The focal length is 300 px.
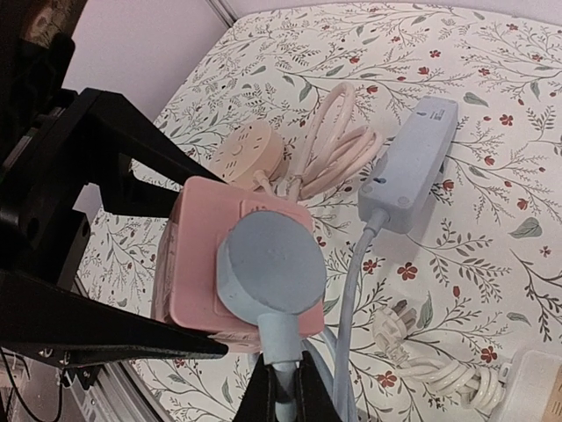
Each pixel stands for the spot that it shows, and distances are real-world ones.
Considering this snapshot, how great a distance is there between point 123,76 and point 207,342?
0.638 meters

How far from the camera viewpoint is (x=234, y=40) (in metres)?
0.589

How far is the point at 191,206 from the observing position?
0.106 metres

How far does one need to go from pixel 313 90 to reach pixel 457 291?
31.6 cm

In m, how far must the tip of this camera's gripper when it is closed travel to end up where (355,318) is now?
0.174

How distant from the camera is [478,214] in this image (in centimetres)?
23.4

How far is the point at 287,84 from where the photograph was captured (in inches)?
16.86

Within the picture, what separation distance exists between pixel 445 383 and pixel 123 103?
10.05 inches

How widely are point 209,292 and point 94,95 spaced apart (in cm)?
9.2

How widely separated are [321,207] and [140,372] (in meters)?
0.316

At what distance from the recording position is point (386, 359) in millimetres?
222

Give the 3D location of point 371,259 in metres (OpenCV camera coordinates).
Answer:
(0.083, 0.046, 0.266)

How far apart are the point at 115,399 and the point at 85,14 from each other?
2.244ft

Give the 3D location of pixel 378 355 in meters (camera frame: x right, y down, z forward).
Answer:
(0.082, 0.124, 0.226)

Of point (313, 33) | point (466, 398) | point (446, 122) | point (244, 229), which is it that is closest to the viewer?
point (244, 229)

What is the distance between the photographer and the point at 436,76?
31.5 centimetres

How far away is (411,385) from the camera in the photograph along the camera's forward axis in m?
0.202

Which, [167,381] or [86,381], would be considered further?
[86,381]

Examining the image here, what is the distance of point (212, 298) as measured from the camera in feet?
0.304

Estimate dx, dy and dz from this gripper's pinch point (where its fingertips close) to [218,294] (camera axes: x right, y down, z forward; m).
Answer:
(-0.022, -0.025, 0.001)

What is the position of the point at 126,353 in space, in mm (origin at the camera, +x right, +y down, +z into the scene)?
(-57, 53, 92)

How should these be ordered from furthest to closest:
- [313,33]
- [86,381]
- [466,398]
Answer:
[313,33], [86,381], [466,398]

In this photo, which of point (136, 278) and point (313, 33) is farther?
point (313, 33)

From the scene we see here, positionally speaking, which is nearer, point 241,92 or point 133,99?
point 241,92

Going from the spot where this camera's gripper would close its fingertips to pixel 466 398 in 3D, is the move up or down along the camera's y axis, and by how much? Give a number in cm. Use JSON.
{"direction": "down", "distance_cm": 9.5}

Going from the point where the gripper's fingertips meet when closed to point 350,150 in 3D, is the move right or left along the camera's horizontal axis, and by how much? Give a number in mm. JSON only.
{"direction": "right", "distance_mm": 48}

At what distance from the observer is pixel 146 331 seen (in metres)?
0.077
